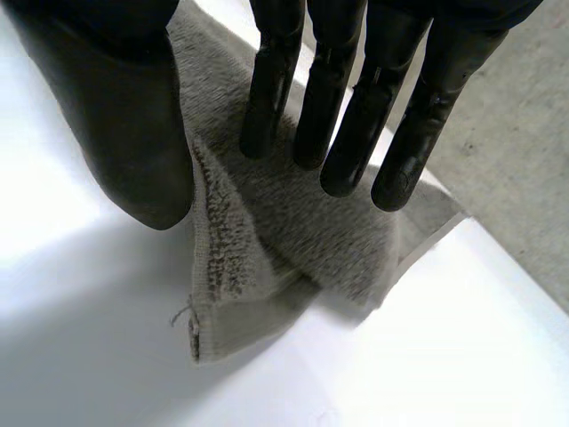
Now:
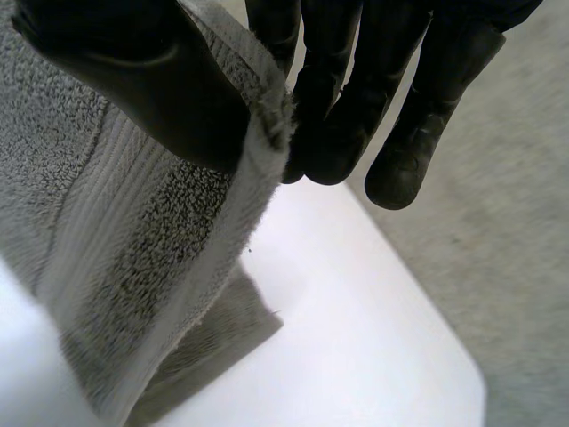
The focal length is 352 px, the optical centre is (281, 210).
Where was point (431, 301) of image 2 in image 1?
[554, 300]
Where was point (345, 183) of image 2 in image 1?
[432, 172]
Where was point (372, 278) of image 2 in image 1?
[495, 277]
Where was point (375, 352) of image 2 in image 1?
[535, 368]
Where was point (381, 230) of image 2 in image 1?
[481, 222]
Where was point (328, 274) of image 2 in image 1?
[456, 274]
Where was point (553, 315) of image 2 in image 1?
out of view
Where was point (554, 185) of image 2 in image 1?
out of view
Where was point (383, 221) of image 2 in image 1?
[483, 211]
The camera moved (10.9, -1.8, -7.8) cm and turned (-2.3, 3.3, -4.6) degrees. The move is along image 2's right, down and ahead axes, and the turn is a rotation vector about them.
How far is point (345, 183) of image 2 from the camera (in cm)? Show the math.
Same point in image 1: (432, 172)
Lens distortion: small
Corrected for the turn = (432, 172) rotated by (2.3, -3.3, 4.6) degrees = (412, 170)
Disparity in x = 412 - 345 = 67 px
Pixels from centre = 412 - 281 = 131 px
Depth = (focal length × move right - pixels from centre × move ahead) / disparity = (352 × 10.9 - 131 × (-7.8)) / 67 = (3836.8 - (-1021.8)) / 67 = 4858.6 / 67 = 72.5 cm
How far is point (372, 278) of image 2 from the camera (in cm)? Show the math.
Same point in image 1: (495, 277)
Lens distortion: small
Corrected for the turn = (495, 277) rotated by (2.3, -3.3, 4.6) degrees = (462, 276)
Disparity in x = 462 - 372 = 90 px
Pixels from centre = 462 - 281 = 181 px
Depth = (focal length × move right - pixels from centre × move ahead) / disparity = (352 × 10.9 - 181 × (-7.8)) / 90 = (3836.8 - (-1411.8)) / 90 = 5248.6 / 90 = 58.3 cm
